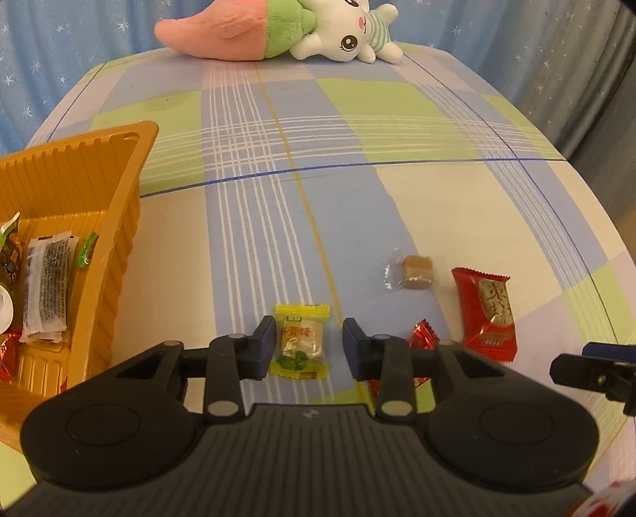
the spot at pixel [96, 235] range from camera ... 178 millimeters
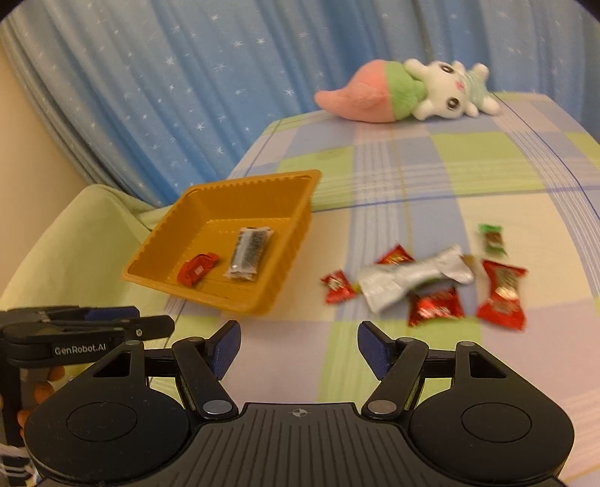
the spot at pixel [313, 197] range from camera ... 426 millimeters
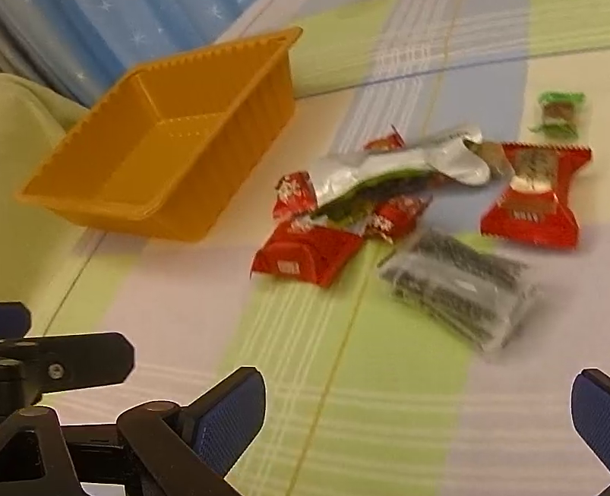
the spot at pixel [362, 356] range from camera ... 286 millimeters
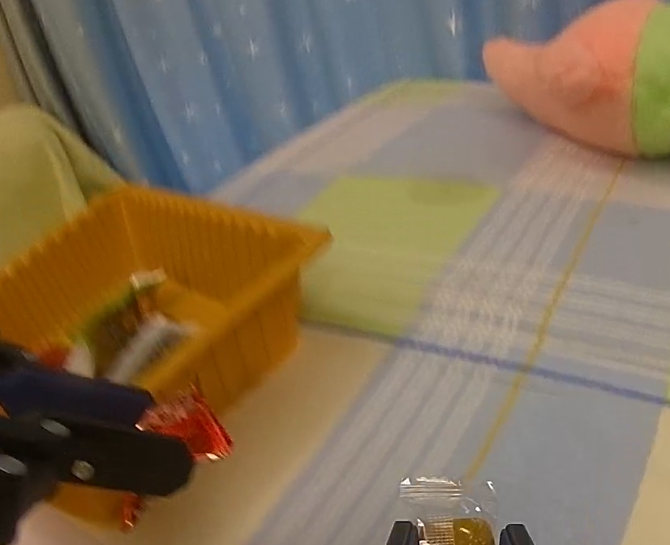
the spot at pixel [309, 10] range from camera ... 840 millimeters
